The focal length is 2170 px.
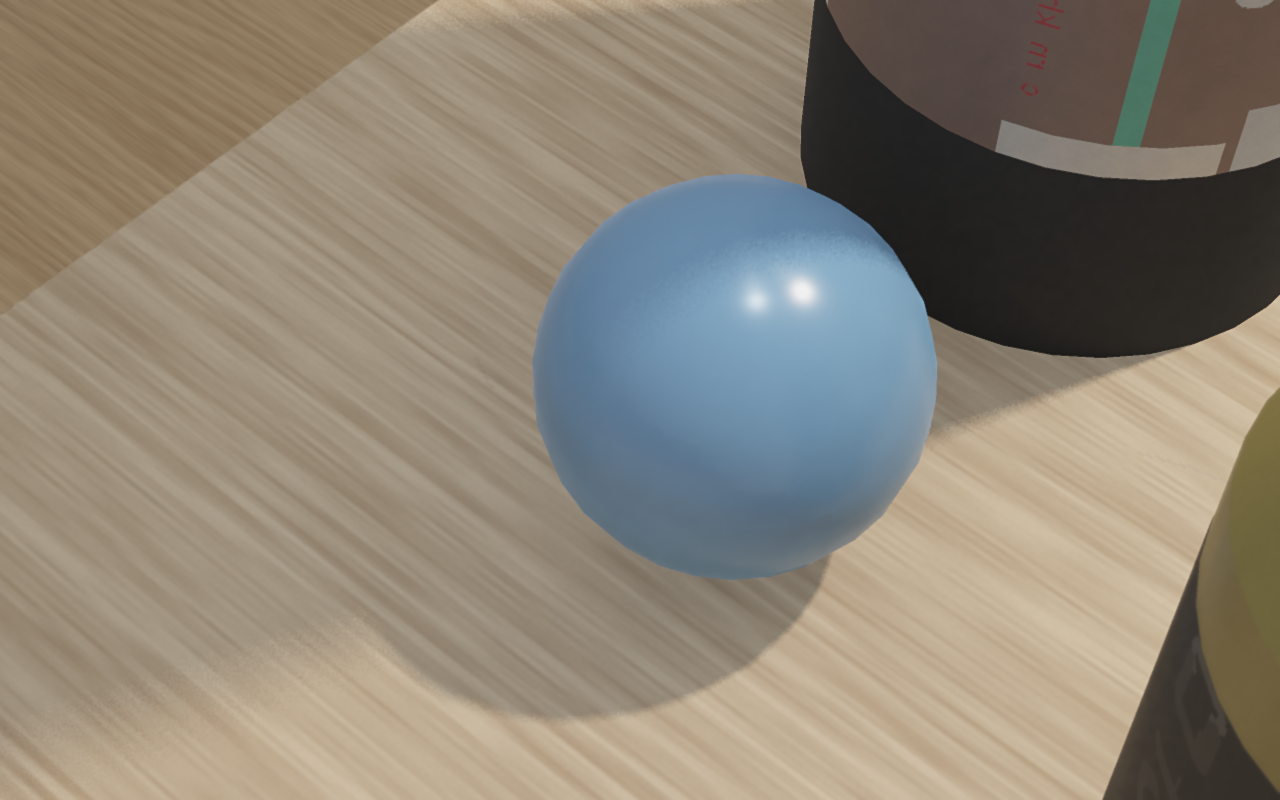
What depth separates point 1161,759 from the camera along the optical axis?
224mm

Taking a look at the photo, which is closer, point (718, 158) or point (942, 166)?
point (942, 166)

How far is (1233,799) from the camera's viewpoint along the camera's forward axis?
0.208m

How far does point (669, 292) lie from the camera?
27.6 centimetres

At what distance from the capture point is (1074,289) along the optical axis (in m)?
0.327

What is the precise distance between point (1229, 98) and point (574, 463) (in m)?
0.102

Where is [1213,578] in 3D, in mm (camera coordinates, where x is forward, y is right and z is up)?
(207, 54, -17)

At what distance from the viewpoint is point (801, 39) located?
1.257ft

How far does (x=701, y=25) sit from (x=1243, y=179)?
0.363 feet

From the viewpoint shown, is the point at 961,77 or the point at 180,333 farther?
the point at 180,333

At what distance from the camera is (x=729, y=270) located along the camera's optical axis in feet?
0.904

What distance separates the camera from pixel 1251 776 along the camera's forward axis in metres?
0.204

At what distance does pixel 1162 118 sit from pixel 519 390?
104mm

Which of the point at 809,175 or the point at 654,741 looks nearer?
the point at 654,741

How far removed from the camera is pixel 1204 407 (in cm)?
33.4

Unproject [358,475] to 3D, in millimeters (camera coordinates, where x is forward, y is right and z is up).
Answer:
(323, -42, -11)

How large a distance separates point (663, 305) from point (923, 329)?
0.123 feet
